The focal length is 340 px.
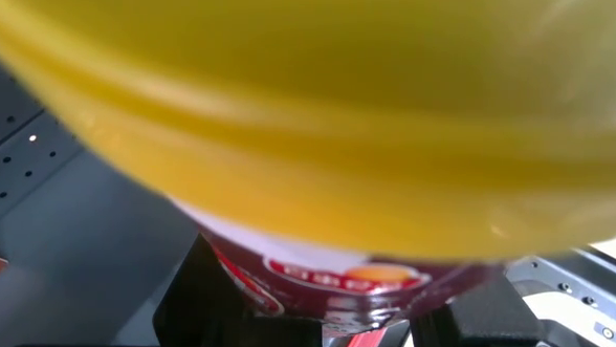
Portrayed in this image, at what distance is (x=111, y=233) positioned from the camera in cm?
25.5

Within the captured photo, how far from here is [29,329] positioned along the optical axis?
8.59 inches

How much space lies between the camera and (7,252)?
23.9 cm

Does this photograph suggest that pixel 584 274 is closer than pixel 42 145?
No

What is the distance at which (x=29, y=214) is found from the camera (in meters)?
0.25

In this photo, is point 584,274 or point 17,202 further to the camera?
point 584,274

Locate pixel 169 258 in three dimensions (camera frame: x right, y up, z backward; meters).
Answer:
(-0.103, -0.063, -0.251)

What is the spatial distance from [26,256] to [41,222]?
0.03m

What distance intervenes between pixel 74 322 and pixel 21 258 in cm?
6.4

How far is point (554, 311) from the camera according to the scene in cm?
32.1

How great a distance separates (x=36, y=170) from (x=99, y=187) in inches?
1.97

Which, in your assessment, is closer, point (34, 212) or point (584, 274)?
point (34, 212)

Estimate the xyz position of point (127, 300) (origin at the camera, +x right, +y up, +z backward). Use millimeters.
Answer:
(-127, -89, -234)

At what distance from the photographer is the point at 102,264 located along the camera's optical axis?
0.798 ft

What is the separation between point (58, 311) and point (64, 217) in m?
0.07

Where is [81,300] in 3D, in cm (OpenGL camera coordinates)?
(-15.8, -8.8, -23.1)

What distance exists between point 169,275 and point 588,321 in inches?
14.58

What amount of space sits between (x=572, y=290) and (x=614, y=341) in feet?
0.15

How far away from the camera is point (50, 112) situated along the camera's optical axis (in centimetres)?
26.4

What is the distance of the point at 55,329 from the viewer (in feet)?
0.72

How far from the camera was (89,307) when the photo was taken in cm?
23.0
